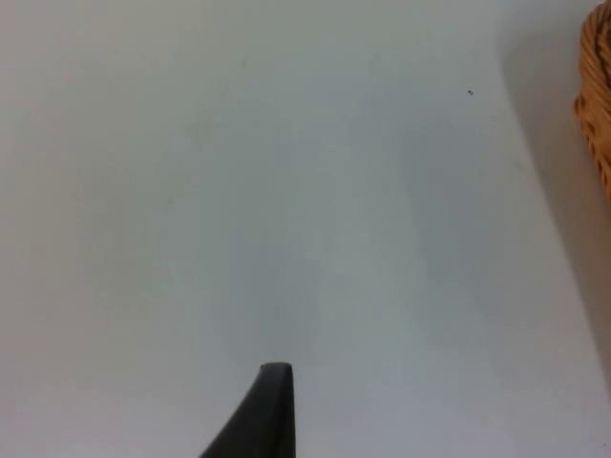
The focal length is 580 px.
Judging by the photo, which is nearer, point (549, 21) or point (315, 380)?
point (315, 380)

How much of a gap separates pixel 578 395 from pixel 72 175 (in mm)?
340

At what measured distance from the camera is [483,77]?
406 millimetres

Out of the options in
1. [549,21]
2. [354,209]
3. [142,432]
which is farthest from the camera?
[549,21]

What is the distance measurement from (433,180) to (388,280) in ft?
0.243

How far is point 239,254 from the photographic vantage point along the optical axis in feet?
1.203

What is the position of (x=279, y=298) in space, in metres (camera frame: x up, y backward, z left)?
(-0.036, -0.361, 0.019)

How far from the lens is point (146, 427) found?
338 millimetres

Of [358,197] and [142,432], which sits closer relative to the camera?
[142,432]

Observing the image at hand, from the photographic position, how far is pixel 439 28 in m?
0.415

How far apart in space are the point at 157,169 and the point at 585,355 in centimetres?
29.2

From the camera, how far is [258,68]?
400 mm

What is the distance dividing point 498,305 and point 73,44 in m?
0.327

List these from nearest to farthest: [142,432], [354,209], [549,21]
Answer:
[142,432], [354,209], [549,21]

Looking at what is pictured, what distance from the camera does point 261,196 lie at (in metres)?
0.377

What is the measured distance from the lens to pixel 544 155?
39.4 centimetres

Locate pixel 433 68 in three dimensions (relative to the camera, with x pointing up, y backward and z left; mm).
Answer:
(118, -406, -86)

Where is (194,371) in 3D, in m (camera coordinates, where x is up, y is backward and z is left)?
(-0.078, -0.348, 0.068)

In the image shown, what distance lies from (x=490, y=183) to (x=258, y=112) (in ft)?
0.527

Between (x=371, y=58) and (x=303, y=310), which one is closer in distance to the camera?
(x=303, y=310)

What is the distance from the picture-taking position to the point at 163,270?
0.362m

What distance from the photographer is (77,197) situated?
370 mm

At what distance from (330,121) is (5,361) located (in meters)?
0.248
